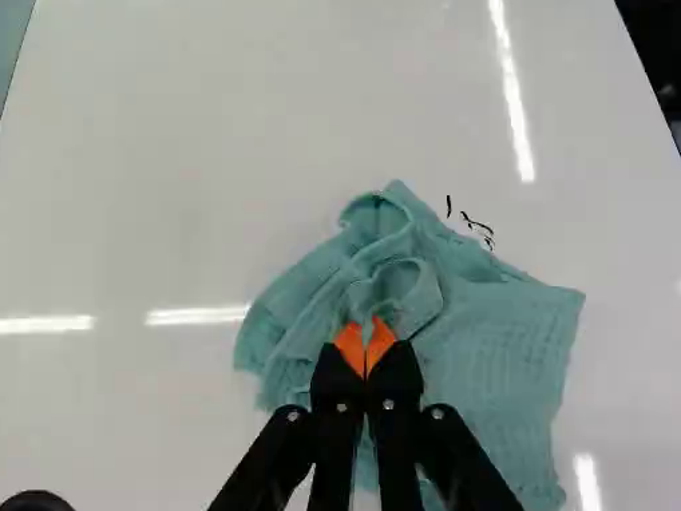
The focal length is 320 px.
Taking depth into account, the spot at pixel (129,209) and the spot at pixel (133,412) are 155 mm apart.
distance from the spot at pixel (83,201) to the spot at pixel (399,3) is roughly 332 mm
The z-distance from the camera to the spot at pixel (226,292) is 239 mm.
